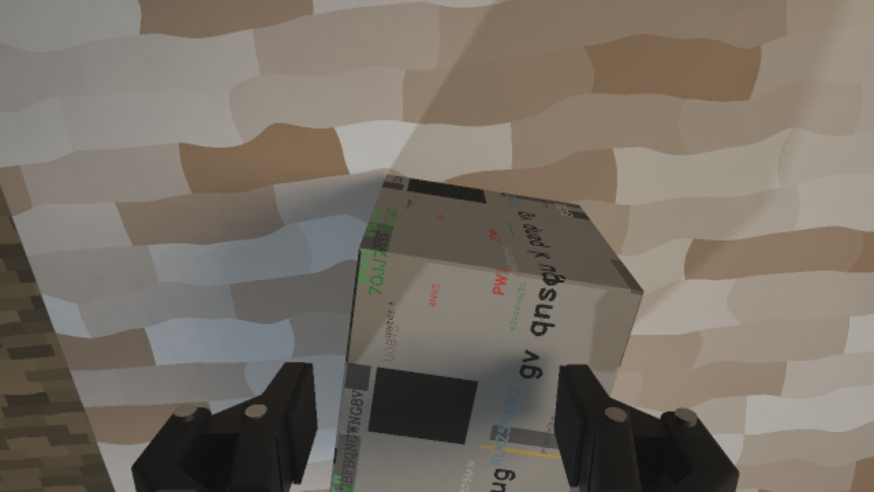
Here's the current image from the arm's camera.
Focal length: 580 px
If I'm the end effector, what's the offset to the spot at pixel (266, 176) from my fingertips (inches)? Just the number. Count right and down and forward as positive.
[-3, -1, 3]

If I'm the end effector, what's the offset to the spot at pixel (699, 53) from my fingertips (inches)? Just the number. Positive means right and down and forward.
[4, -3, 3]

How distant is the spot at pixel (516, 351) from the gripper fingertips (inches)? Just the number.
1

